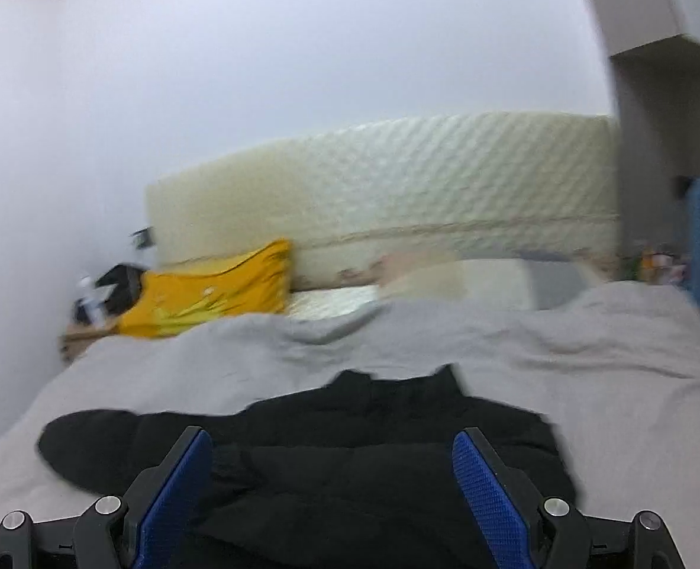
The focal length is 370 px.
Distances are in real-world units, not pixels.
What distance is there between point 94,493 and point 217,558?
0.314m

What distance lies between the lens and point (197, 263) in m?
1.264

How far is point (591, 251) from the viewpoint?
983 mm

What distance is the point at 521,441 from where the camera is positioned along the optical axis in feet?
1.182

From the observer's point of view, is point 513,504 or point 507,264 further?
point 507,264

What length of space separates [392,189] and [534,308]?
560mm

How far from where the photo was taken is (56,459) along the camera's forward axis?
43.9 centimetres

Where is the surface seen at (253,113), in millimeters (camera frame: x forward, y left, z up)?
(1145, 324, 606)

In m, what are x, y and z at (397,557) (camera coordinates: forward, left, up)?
(0.244, -0.045, -0.229)

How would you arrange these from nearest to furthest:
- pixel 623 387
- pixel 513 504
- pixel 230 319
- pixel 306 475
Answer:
pixel 513 504 < pixel 306 475 < pixel 623 387 < pixel 230 319

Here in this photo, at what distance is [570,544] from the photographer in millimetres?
51

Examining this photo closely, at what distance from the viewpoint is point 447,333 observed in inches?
26.40

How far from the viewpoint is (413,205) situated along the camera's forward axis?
3.540ft

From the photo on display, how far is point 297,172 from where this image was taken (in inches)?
44.08

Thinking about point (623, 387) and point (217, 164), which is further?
point (217, 164)

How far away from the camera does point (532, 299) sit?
740 millimetres

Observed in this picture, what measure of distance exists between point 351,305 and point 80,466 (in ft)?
2.593

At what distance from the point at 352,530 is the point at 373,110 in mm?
1127

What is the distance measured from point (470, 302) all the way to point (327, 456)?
1.570 feet

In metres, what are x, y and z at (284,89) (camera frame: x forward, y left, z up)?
(1.101, 0.208, 0.671)

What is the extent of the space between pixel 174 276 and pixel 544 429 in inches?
47.12

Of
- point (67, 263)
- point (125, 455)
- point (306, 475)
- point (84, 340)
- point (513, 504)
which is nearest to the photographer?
point (513, 504)
